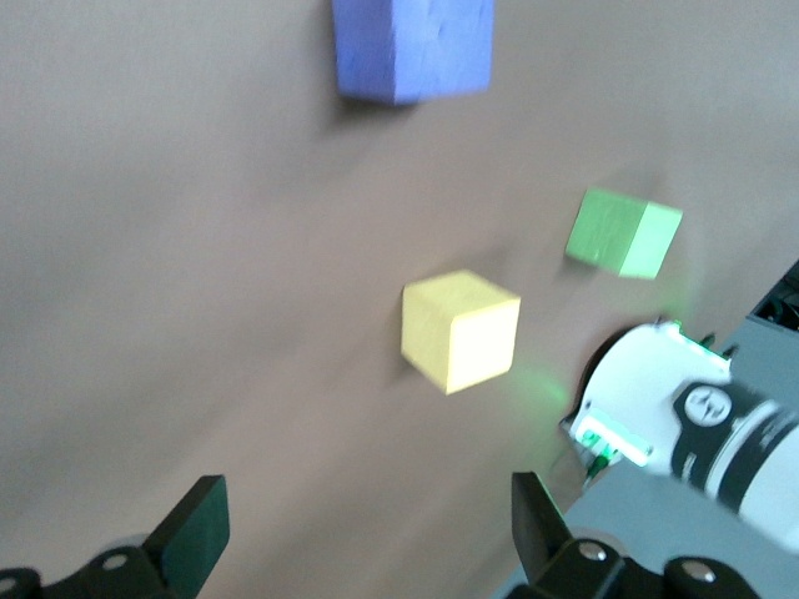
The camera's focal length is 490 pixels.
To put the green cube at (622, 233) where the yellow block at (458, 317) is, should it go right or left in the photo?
left
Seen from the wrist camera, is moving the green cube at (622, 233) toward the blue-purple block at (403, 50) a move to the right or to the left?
left
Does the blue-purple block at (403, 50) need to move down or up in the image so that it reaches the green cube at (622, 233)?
down
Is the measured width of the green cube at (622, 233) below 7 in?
yes
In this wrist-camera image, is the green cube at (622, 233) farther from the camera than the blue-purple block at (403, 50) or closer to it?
farther
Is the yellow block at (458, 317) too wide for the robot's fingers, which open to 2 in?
yes
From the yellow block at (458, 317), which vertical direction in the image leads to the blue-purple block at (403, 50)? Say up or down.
up
